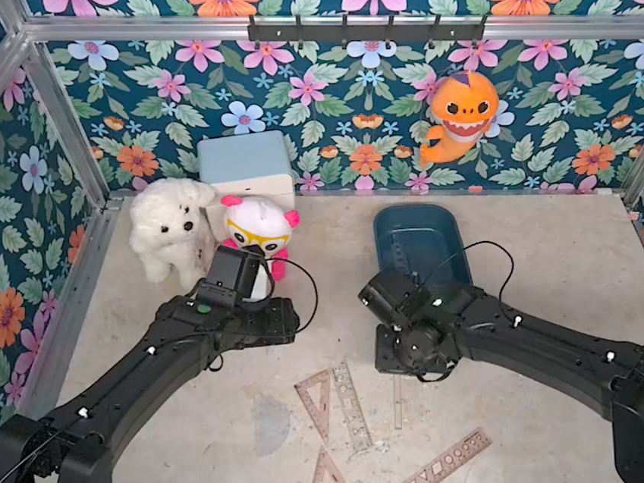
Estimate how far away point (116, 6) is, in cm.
93.4
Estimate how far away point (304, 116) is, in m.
1.123
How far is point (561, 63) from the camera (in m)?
1.030
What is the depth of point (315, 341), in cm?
100.0
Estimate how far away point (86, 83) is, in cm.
105.4
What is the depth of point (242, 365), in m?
0.971
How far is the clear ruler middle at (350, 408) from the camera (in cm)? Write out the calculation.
Endpoints: (336, 366), (363, 451)
True size ≈ 14.6 cm
Size in pixels = √((363 - 336)² + (451 - 366)²) = 89 px
Focal length ≈ 560 px
Depth = focal length · true size / size in pixels = 560 · 14.6 / 89 = 91.9 cm
